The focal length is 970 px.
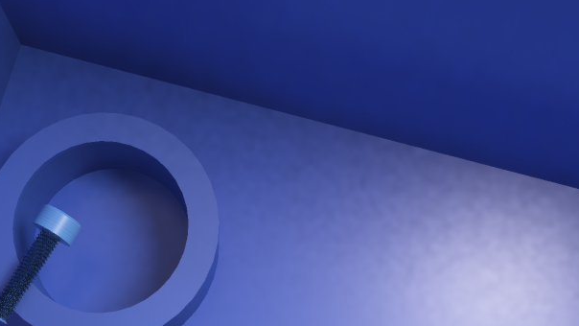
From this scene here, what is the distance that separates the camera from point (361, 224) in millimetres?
472

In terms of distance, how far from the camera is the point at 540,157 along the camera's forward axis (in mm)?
455

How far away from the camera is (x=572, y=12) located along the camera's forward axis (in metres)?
0.318

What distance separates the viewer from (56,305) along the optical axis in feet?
1.326

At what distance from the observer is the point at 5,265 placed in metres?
0.407

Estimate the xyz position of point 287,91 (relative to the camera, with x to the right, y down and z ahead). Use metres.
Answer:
(-0.001, -0.033, 0.454)

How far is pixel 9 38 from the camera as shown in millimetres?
463

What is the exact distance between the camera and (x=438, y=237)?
1.551 ft

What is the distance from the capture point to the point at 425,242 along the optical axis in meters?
0.472

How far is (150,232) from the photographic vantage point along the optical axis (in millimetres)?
464
